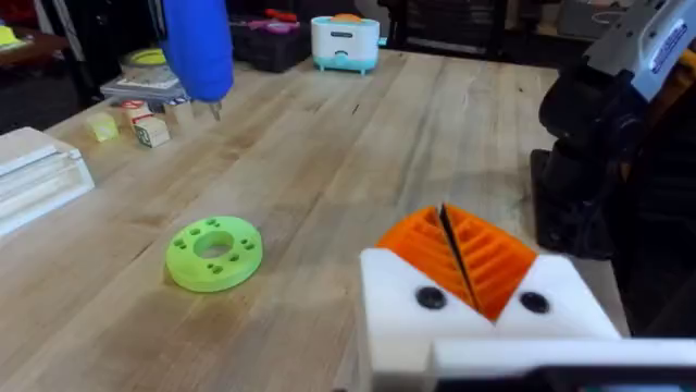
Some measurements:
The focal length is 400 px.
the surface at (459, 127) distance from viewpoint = 62 centimeters
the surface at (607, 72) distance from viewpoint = 37 centimeters
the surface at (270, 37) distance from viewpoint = 78 centimeters
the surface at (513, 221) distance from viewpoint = 44 centimeters
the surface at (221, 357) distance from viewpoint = 31 centimeters
